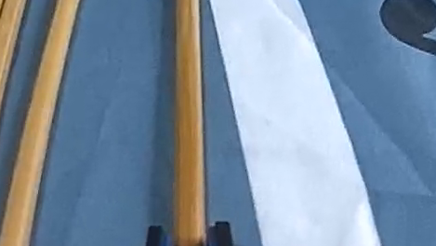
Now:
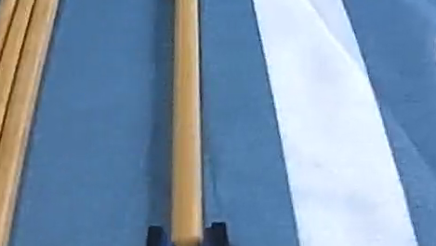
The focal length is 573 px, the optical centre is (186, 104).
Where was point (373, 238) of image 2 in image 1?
[322, 185]
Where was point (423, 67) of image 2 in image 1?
[368, 33]
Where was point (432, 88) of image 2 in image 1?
[378, 51]
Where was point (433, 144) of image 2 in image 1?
[379, 100]
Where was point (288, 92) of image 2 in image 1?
[239, 61]
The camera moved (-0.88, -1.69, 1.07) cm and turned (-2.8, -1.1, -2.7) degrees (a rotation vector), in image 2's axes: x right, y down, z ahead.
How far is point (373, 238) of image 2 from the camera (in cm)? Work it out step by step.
Same point in image 1: (322, 185)
Lens distortion: too large to triangulate
Estimated depth ≈ 12.9 cm
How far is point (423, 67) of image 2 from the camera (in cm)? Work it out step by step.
Same point in image 1: (368, 33)
Lens distortion: too large to triangulate
Estimated depth ≈ 15.8 cm
